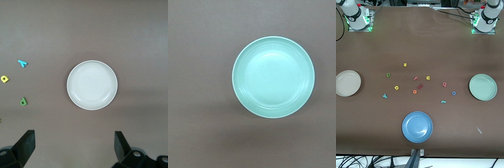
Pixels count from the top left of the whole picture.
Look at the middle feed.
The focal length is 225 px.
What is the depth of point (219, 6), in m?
0.529
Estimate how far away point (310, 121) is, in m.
0.583
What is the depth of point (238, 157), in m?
0.604
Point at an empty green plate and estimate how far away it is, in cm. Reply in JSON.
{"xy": [273, 77], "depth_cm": 55.6}
